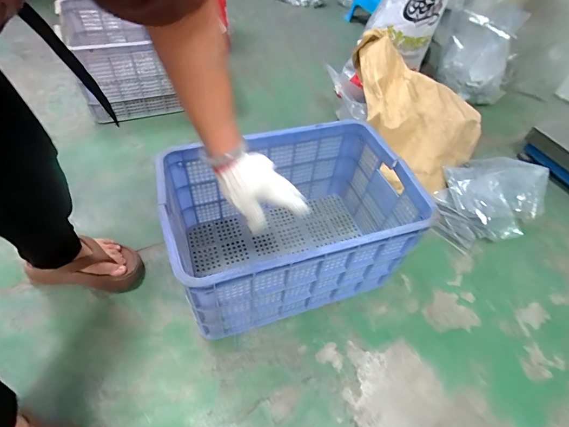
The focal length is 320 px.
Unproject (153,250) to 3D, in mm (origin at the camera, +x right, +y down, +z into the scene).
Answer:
(-350, 98, 844)

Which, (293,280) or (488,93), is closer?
(293,280)

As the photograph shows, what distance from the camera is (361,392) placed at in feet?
2.264

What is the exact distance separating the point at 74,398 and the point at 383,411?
63.2cm

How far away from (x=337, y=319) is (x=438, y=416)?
27.8cm

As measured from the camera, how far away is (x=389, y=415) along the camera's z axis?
67.0 cm

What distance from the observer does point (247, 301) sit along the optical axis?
2.085ft

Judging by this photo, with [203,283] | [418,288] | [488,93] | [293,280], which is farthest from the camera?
[488,93]

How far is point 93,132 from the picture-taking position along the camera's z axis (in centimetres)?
114.3

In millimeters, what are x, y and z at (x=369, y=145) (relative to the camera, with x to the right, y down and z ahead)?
(212, -168, 796)

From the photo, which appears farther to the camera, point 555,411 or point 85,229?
point 85,229

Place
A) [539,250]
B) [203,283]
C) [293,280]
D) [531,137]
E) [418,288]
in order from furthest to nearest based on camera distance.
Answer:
[531,137], [539,250], [418,288], [293,280], [203,283]

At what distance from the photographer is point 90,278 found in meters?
0.748

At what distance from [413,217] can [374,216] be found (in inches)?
6.07

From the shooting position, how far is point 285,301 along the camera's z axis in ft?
2.314

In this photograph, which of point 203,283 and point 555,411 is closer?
point 203,283

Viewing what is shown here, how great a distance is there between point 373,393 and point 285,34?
165.4 cm

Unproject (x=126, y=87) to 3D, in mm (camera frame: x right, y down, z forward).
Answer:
(-552, -438, 1106)

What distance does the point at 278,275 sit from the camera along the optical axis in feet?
2.006

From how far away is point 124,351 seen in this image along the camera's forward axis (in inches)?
27.53

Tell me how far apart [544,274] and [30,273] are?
1.340 meters

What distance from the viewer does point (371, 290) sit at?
0.840m

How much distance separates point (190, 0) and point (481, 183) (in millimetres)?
961
